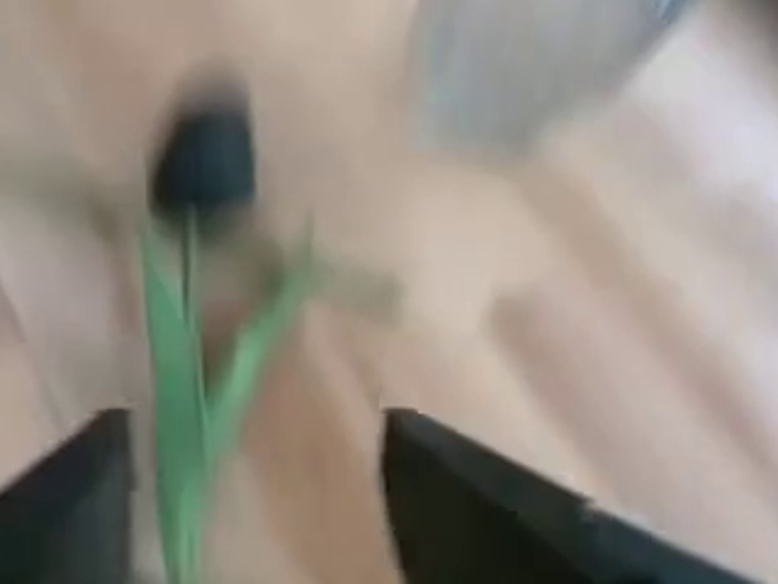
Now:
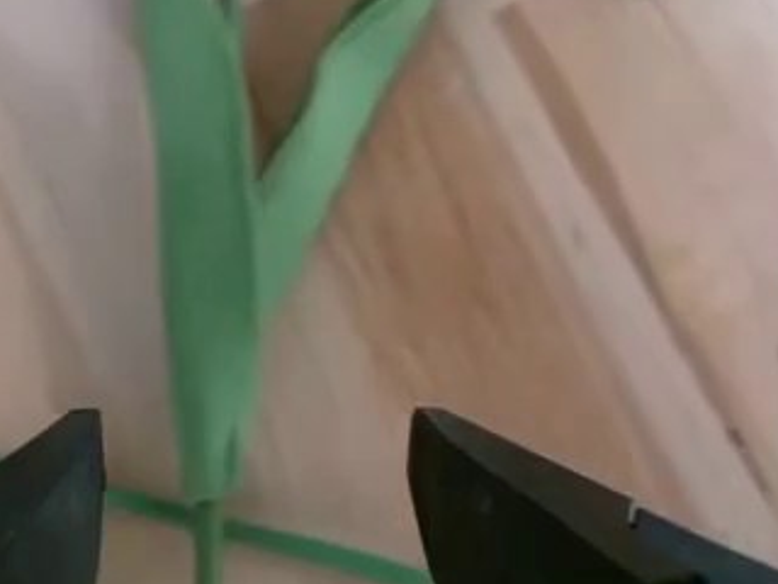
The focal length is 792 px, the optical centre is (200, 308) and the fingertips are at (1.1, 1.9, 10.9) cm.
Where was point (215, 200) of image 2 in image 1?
[183, 394]
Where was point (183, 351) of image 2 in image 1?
[164, 484]
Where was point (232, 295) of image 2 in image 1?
[192, 445]
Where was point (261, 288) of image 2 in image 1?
[207, 449]
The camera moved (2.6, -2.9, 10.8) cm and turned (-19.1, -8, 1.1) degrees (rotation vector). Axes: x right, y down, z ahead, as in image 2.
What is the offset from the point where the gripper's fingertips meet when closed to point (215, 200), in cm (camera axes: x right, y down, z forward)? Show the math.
Same point in image 1: (183, 394)
Lens distortion: small
Corrected for the turn = (183, 394) rotated by (19.1, 8, -1.1) degrees = (295, 125)
Shift in x = 295 - 215 = 80 px
Pixels from centre = 295 - 200 = 95 px
Depth = (focal length · move right - pixels from centre · move ahead) / shift = (792 · 2.6 - 95 · 10.8) / 80 = (2059.2 - 1026) / 80 = 1033.2 / 80 = 12.9 cm
Right of the camera = (x - centre x) · depth / focal length = (215 - 200) · 12.9 / 792 = 0.2 cm
Down from the camera = (y - centre y) · depth / focal length = (200 - 308) · 12.9 / 792 = -1.8 cm
Offset = (right, down, depth) - fingertips = (0.2, -1.8, 12.9) - (1.1, 1.9, 10.9) = (-0.9, -3.7, 2.0) cm
Between the fingers? no
